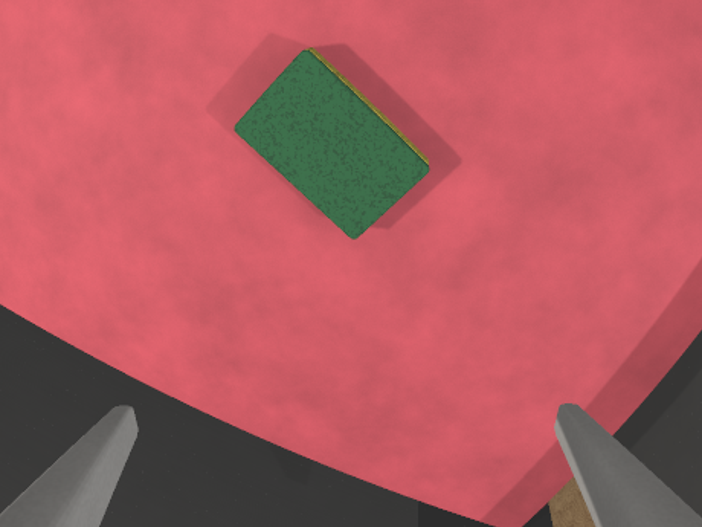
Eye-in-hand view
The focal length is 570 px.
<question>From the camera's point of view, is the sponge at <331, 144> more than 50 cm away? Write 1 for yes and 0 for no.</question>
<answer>0</answer>
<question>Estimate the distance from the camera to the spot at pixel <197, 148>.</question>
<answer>38.5 cm</answer>
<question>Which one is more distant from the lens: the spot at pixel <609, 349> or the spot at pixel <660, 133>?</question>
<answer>the spot at pixel <609, 349></answer>
